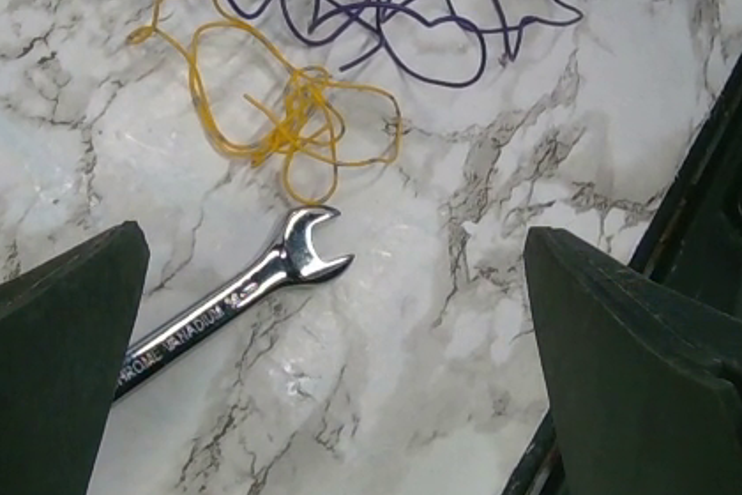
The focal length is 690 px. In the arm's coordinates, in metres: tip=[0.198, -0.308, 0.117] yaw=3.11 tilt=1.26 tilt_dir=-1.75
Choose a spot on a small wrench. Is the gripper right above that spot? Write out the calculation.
Small wrench: at (290, 262)
Going straight down, the gripper lands at: (229, 306)
Offset right in the image: about 0.021 m
Offset up in the image: about 0.016 m
Image right, in the arm's axes = (cos(yaw), sin(yaw)) = (cos(3.11), sin(3.11)) = (-1.000, 0.032)
Image up, in the arm's axes = (-sin(yaw), cos(yaw)) = (-0.032, -1.000)
Move = offset right * image right + offset up * image up = 0.021 * (-1.000, 0.032) + 0.016 * (-0.032, -1.000) = (-0.022, -0.015) m
Target = tip + move = (0.198, -0.308) + (-0.022, -0.015) = (0.176, -0.323) m
Distance to move = sqrt((-0.022)^2 + (-0.015)^2) = 0.027 m
Lined up (within 0.02 m)? 0.027 >= 0.02, so no
